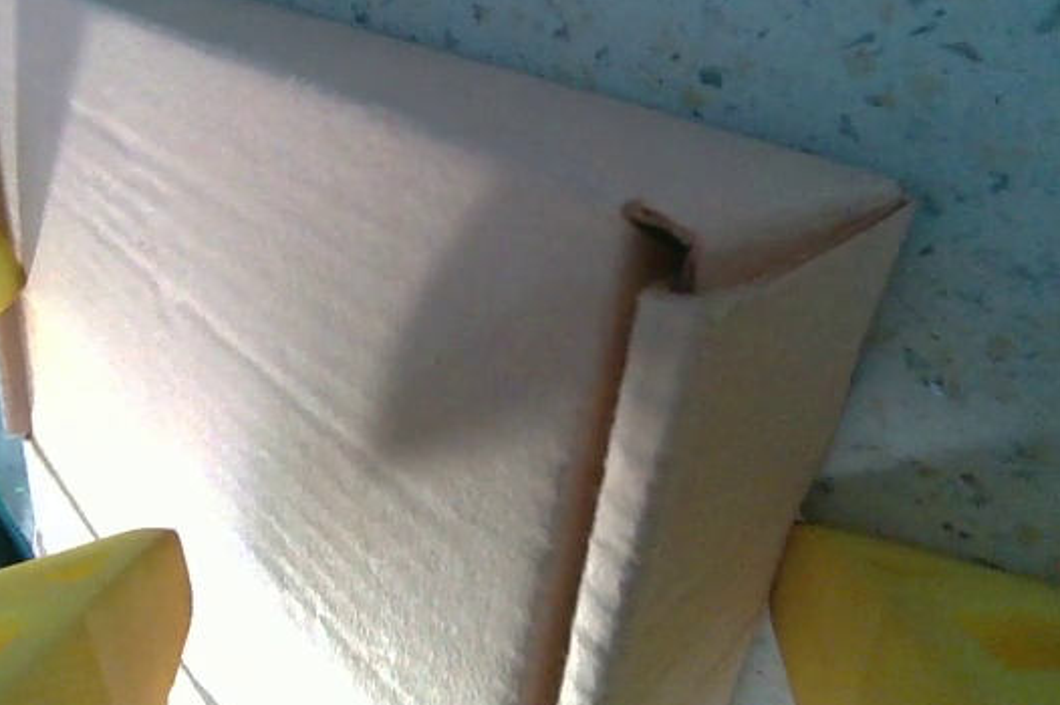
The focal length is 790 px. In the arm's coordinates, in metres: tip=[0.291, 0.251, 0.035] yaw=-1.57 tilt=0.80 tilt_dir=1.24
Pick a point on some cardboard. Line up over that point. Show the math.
Cardboard: at (466, 353)
Spot straight below the gripper: (478, 568)
Offset right in the picture: about 0.009 m
Offset up in the picture: about 0.032 m
Picture right, in the arm's axes = (cos(yaw), sin(yaw)) = (cos(-1.57), sin(-1.57)) = (0.001, -1.000)
Picture up, in the arm's axes = (-sin(yaw), cos(yaw)) = (1.000, 0.001)
Move = offset right * picture right + offset up * picture up = 0.009 * (0.001, -1.000) + 0.032 * (1.000, 0.001) = (0.032, -0.009) m
Goal = tip + move = (0.291, 0.251) + (0.032, -0.009) = (0.323, 0.242) m
Distance to move = sqrt(0.032^2 + (-0.009)^2) = 0.033 m
Lined up before moving (within 0.02 m)? 0.033 >= 0.02, so no
